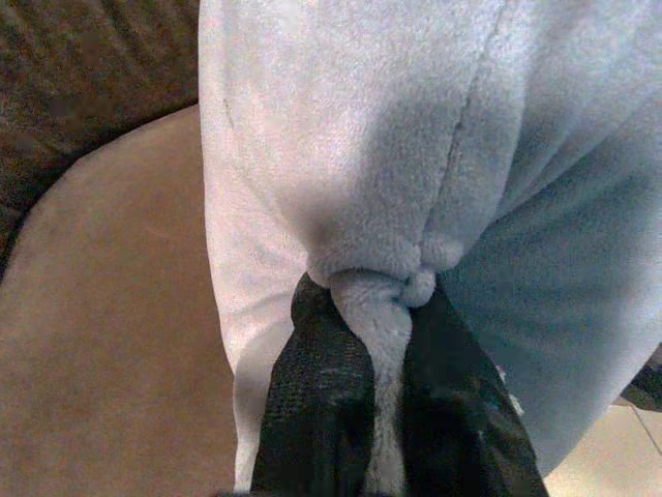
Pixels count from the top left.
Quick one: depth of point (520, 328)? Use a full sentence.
The distance from the camera to point (520, 328) is 103 millimeters.
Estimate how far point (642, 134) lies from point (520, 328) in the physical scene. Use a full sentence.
Taking depth into account, point (520, 328) and point (642, 134) are 49 millimeters apart.
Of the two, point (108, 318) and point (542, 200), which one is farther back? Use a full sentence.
Of point (108, 318) and point (542, 200), the more remote from the camera is point (108, 318).
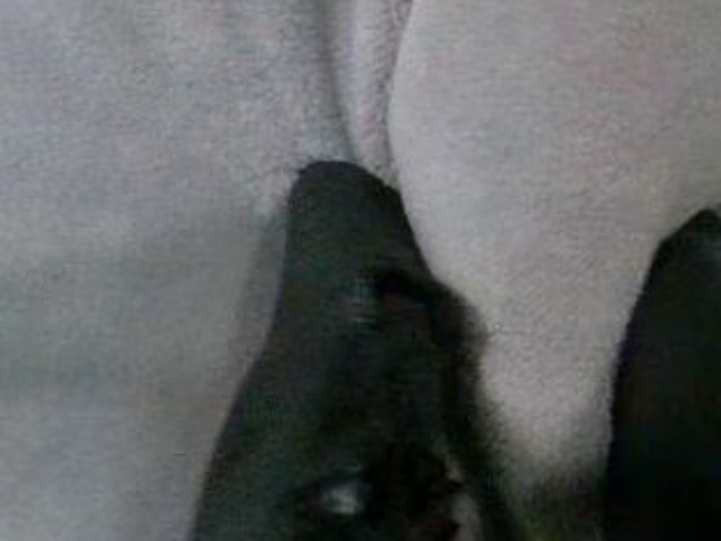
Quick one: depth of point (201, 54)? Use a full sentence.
The distance from the camera to point (201, 54) is 92 millimeters.
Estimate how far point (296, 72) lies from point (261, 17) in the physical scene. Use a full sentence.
Taking depth into account, point (261, 17) and point (296, 72) are 7 millimeters apart.
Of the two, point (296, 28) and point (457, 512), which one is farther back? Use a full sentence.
Of point (296, 28) and point (457, 512), the more remote from the camera is point (296, 28).
